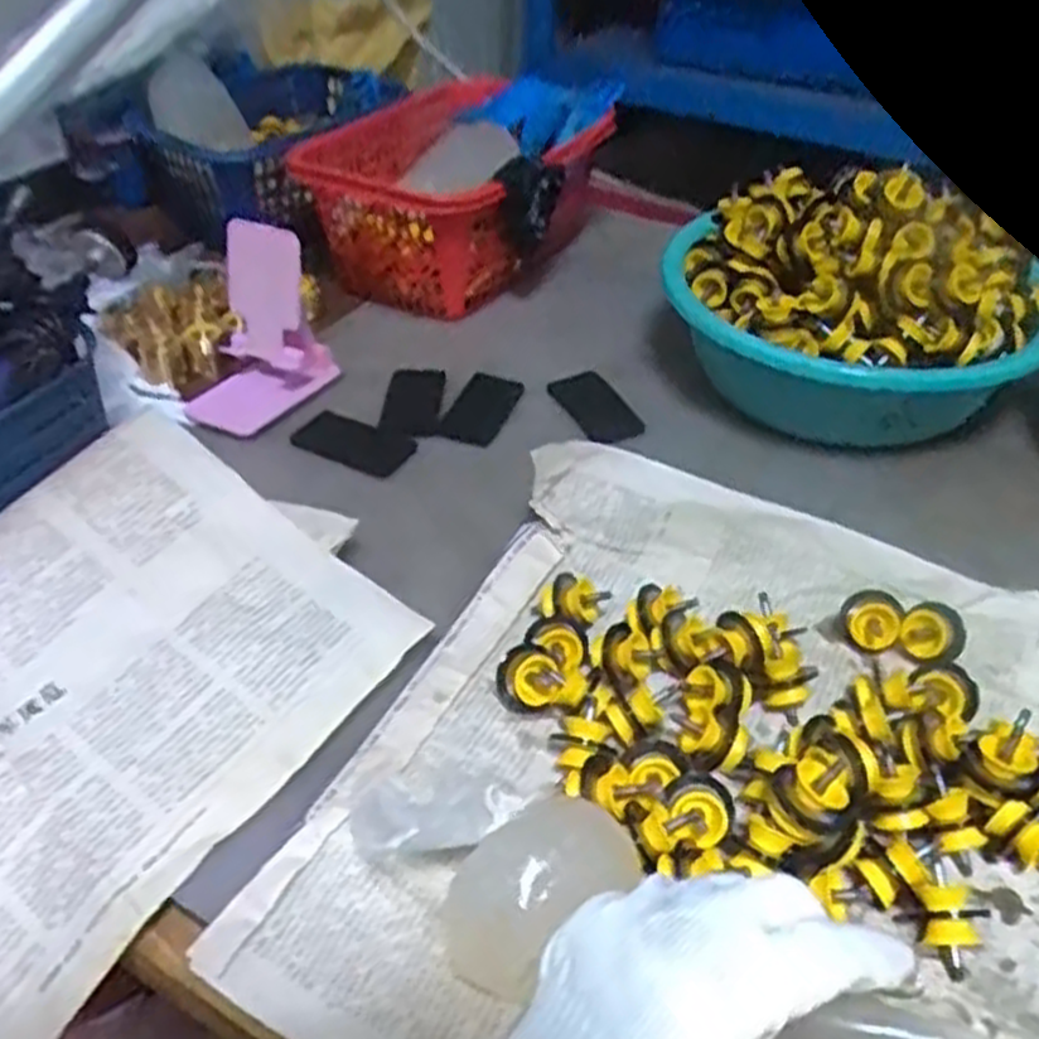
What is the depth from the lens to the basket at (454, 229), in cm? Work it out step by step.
Edge pixels: (286, 160), (591, 160)
Real span parallel to the image plane ≈ 27.8 cm
Apparent span = 591 - 286 = 305 px
Focal length ≈ 960 px
Distance from the camera = focal length * real span / apparent span = 960 * 27.8 / 305 = 87.5 cm
